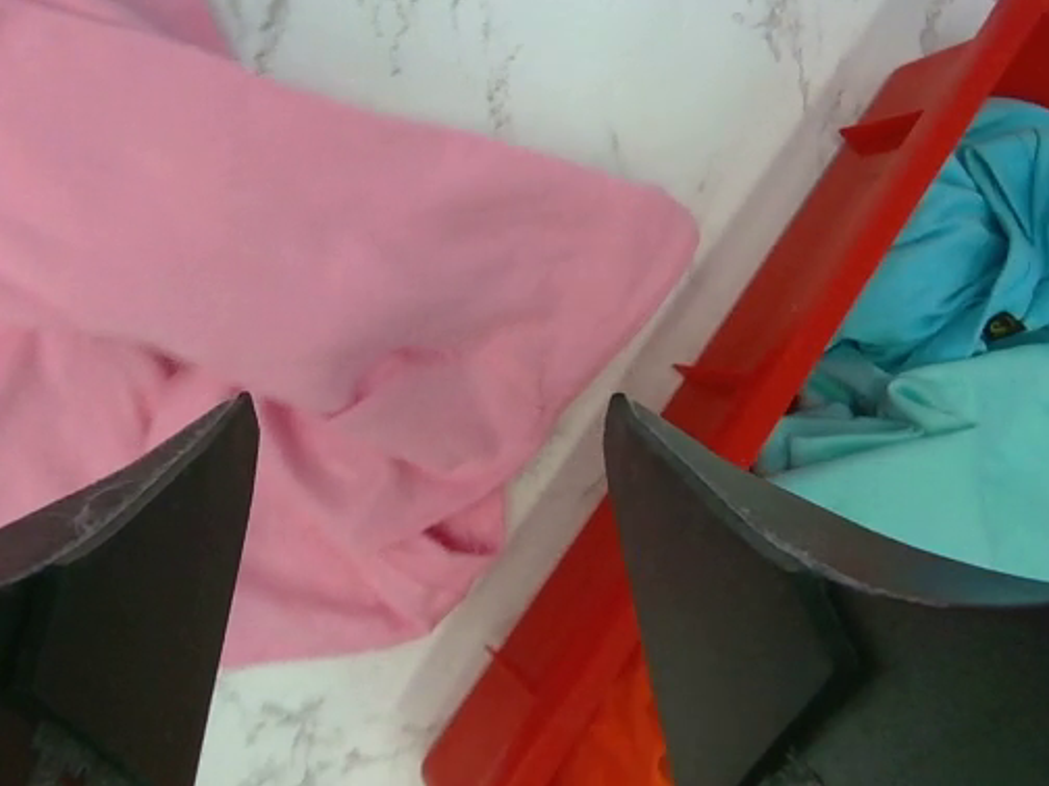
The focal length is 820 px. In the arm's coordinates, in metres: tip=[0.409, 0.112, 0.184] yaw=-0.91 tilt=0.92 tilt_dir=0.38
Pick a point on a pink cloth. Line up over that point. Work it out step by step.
Pink cloth: pixel (78, 229)
Spot straight below the gripper: (289, 375)
Gap right in the image ≈ -0.069 m
Gap up in the image ≈ 0.050 m
Image right, in the arm's axes = (cos(yaw), sin(yaw)) = (cos(-0.91), sin(-0.91)) = (0.614, -0.790)
Image up, in the arm's axes = (-sin(yaw), cos(yaw)) = (0.790, 0.614)
Move = gap right × image right + gap up × image up = -0.069 × (0.614, -0.790) + 0.050 × (0.790, 0.614) = (-0.003, 0.085) m
New position = tip + move = (0.409, 0.112) + (-0.003, 0.085) = (0.406, 0.197) m
Distance to move = √((-0.003)² + 0.085²) = 0.085 m
Lined up to begin with (within 0.02 m)? 0.085 ≥ 0.02, so no
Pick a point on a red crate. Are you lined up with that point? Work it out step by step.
Red crate: pixel (1039, 53)
Spot straight below the gripper: (289, 375)
Gap right in the image ≈ 0.319 m
Gap up in the image ≈ 0.136 m
Image right, in the arm's axes = (cos(yaw), sin(yaw)) = (cos(-0.91), sin(-0.91)) = (0.614, -0.790)
Image up, in the arm's axes = (-sin(yaw), cos(yaw)) = (0.790, 0.614)
Move = gap right × image right + gap up × image up = 0.319 × (0.614, -0.790) + 0.136 × (0.790, 0.614) = (0.303, -0.169) m
New position = tip + move = (0.409, 0.112) + (0.303, -0.169) = (0.712, -0.057) m
Distance to move = √(0.303² + (-0.169)²) = 0.347 m
Lined up (within 0.02 m)? 0.347 ≥ 0.02, so no
